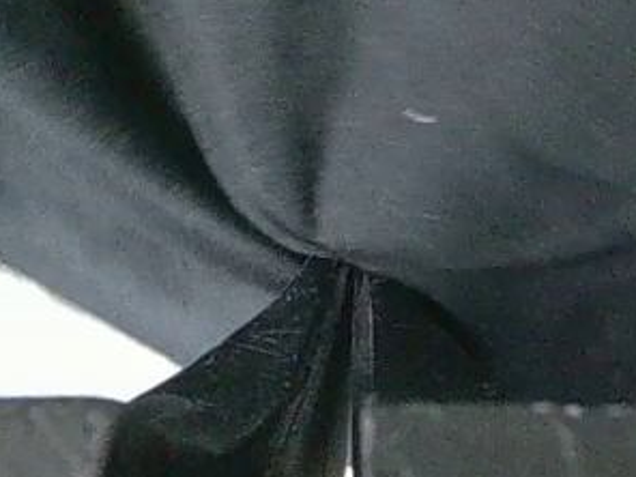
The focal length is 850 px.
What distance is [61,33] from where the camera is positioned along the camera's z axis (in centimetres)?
14.5

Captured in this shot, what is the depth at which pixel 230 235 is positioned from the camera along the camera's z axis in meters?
0.15

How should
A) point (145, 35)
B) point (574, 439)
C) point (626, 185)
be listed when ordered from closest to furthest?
point (574, 439)
point (626, 185)
point (145, 35)

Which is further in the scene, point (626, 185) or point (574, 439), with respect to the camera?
point (626, 185)

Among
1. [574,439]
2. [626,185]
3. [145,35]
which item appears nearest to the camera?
[574,439]

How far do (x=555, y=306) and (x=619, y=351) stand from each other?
1.1 cm

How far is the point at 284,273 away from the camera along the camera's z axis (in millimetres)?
148

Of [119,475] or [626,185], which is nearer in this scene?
[119,475]

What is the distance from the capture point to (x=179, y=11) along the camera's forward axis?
13.3cm

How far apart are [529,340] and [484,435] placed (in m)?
0.09

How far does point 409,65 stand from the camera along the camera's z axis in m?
0.12

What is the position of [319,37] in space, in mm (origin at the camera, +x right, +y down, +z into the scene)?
(0, -30, 123)

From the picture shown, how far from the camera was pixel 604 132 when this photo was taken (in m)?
0.11

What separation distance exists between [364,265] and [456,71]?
31 millimetres

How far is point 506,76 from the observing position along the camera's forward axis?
11.3 centimetres

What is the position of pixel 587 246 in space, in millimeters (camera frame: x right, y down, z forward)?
(38, 1, 118)

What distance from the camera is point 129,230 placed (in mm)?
180

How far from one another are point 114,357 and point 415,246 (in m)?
0.14

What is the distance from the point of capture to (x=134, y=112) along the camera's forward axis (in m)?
0.15

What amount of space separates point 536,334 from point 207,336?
8.4 cm

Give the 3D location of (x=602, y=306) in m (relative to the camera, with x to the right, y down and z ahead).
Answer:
(0.040, 0.010, 0.118)
